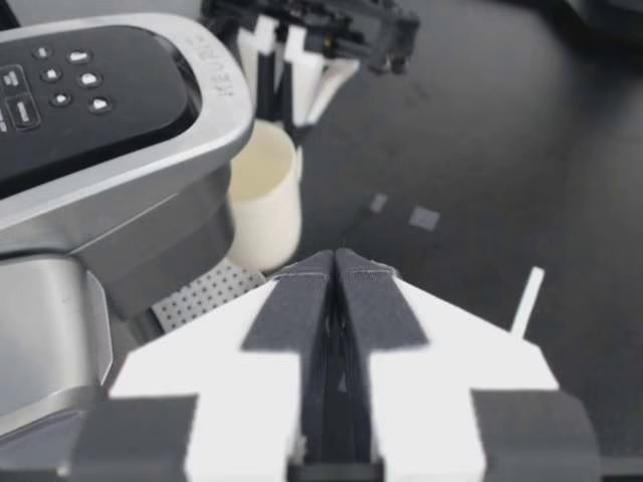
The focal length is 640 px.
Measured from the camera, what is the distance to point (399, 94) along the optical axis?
65.1cm

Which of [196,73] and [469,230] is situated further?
[469,230]

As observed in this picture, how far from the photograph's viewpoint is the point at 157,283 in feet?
1.05

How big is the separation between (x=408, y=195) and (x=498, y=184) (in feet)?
0.28

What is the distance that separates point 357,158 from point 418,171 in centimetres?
6.0

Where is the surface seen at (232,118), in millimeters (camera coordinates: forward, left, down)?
(274, 47, -51)

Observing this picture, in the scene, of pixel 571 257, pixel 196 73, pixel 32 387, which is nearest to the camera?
pixel 32 387

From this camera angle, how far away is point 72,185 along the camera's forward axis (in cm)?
24.4

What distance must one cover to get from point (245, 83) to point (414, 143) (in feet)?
1.15

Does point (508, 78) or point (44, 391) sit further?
point (508, 78)

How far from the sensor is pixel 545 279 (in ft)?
1.78

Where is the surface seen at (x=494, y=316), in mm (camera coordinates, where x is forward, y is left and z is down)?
(528, -126, 65)

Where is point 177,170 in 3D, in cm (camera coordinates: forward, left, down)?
(26.2, 6.7, -2.8)

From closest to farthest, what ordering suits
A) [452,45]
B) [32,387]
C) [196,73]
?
1. [32,387]
2. [196,73]
3. [452,45]

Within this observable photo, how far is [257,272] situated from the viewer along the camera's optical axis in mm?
526

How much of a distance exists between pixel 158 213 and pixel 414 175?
1.180 feet

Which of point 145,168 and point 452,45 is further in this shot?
point 452,45

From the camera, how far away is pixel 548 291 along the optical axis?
537 millimetres

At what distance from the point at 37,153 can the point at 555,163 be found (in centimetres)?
47.7

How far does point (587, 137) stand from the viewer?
24.14 inches

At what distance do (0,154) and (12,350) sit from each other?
0.246ft

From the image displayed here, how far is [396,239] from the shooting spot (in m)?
0.57

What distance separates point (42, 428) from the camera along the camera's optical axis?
0.742 feet
